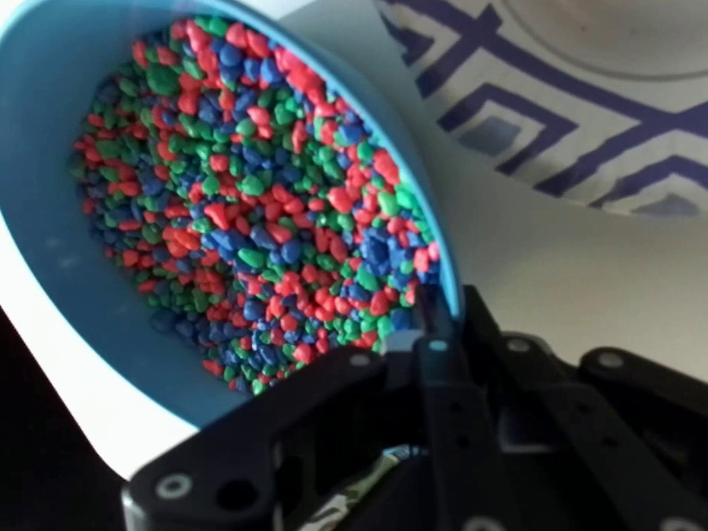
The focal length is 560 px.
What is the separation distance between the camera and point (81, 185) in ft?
0.733

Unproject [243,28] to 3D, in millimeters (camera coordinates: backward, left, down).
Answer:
(-160, 32, -68)

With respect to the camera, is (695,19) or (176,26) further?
(176,26)

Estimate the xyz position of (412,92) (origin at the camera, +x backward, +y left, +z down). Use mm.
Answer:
(-188, -19, -58)

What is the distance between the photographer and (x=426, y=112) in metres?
0.189

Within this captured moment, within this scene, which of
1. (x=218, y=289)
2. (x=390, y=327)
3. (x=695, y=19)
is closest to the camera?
(x=695, y=19)

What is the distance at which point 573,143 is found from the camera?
6.35 inches

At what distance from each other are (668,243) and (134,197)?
0.191 metres

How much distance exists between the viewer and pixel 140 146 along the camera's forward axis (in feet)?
0.678

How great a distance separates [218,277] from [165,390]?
5.4cm

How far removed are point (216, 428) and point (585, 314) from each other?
15.9 centimetres

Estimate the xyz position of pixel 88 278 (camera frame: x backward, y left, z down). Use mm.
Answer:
(-233, 112, 5)

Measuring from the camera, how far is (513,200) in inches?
7.71

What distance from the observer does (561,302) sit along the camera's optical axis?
0.696ft

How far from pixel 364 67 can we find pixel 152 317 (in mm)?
140

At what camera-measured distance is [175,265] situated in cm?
23.3

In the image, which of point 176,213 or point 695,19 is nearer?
point 695,19

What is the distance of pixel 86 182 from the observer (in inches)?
8.76

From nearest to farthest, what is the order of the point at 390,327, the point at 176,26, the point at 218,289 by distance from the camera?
the point at 176,26 → the point at 390,327 → the point at 218,289

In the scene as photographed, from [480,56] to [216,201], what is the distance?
101 mm

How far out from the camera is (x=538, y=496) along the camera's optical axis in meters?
0.086

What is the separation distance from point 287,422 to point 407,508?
27mm

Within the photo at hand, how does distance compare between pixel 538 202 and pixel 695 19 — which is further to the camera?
pixel 538 202
